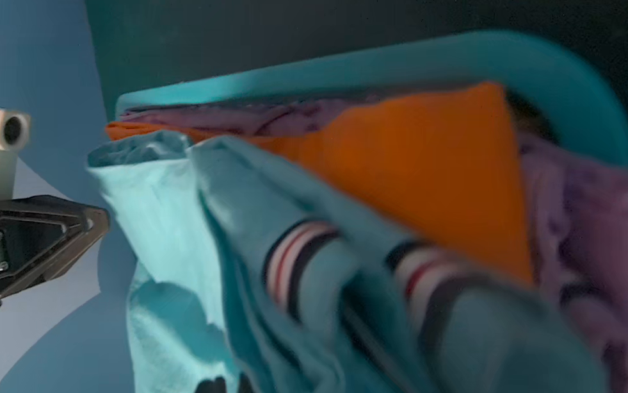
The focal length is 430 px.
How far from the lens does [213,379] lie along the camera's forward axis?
0.086 m

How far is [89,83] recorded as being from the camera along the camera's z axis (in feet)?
2.130

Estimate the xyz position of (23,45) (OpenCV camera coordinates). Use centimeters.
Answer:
(-44.5, -21.6, 57.2)

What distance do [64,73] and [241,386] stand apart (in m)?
0.697

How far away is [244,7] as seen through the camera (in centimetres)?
34.3

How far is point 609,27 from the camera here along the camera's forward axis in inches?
8.04

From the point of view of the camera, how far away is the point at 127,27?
498 millimetres

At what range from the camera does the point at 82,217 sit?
11.38 inches

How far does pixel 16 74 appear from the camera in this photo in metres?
0.575

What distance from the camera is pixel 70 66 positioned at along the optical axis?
625 millimetres

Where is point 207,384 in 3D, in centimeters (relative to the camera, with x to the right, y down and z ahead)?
(-2.2, 3.5, 8.4)

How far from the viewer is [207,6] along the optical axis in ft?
1.236

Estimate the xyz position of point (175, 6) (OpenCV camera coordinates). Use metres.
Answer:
(-0.142, -0.181, 0.411)
